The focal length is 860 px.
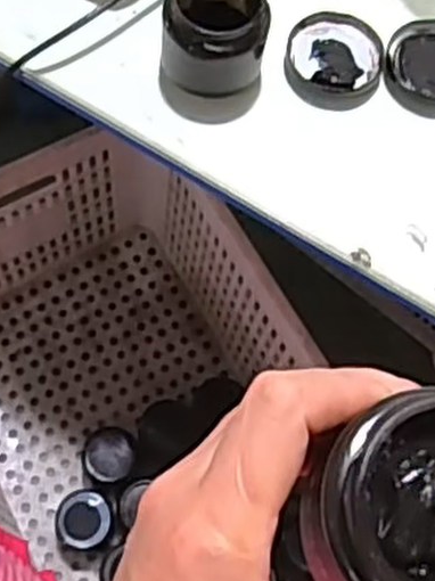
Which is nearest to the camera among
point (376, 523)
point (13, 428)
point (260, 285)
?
point (376, 523)

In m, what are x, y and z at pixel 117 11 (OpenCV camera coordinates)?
(-0.069, -0.192, 0.572)

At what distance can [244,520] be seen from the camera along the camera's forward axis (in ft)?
0.76

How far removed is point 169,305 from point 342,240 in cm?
62.9

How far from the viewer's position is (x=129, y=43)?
0.57 meters

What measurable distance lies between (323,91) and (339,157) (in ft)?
0.16

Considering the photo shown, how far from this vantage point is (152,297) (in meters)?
1.15

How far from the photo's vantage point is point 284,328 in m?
0.86

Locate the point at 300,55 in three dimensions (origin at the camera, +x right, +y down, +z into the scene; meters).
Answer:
(0.056, -0.158, 0.563)

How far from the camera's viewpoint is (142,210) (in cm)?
115.1

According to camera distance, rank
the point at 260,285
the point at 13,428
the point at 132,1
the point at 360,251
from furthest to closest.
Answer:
the point at 13,428 > the point at 260,285 > the point at 132,1 > the point at 360,251

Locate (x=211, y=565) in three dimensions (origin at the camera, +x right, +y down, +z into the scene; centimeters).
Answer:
(-0.2, 7.0, 23.0)

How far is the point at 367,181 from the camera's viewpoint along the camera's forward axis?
1.805ft

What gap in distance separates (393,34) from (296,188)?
12.9 centimetres

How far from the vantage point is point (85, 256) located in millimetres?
1152

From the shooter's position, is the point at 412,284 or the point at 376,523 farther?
the point at 412,284

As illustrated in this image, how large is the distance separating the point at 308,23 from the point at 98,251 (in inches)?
25.29

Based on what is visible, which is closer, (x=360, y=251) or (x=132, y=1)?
(x=360, y=251)

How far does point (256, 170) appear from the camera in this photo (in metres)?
0.55

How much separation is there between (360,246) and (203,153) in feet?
0.38

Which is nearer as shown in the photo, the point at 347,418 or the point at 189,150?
the point at 347,418

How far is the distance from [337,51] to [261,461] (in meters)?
0.40

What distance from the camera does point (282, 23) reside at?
0.57m
